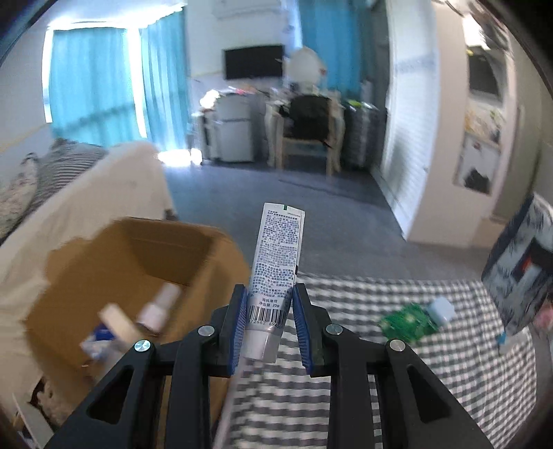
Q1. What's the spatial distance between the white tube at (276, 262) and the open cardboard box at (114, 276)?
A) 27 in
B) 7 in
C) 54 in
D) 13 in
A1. D)

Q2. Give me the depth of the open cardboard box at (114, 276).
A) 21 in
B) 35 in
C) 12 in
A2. C)

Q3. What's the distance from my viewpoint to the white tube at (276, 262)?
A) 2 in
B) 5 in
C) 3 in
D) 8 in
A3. B)

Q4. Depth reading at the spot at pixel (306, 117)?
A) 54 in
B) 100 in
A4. A)

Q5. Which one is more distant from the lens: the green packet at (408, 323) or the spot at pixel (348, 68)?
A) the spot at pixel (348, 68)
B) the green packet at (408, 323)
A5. A)

